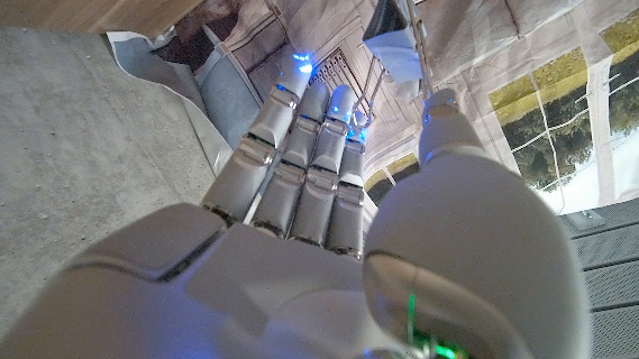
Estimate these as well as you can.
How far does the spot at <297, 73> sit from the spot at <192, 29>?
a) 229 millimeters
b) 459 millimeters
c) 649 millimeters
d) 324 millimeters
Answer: c)
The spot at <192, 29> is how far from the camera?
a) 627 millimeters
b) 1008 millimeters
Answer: a)
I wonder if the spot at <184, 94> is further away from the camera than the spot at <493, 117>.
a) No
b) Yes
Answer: b)
